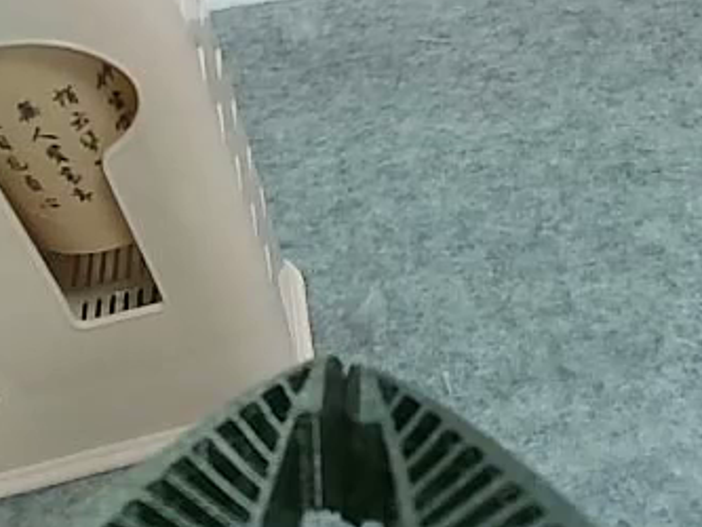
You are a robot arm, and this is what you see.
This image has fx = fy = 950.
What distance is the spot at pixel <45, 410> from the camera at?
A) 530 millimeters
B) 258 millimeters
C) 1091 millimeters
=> B
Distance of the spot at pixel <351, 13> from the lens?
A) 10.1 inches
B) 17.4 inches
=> B
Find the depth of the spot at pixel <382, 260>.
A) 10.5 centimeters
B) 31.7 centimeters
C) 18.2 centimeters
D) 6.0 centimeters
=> B
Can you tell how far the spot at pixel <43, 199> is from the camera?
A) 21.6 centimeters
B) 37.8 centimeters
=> A
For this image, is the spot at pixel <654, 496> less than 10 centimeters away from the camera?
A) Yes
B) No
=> B
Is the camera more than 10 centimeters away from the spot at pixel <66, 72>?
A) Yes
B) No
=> A
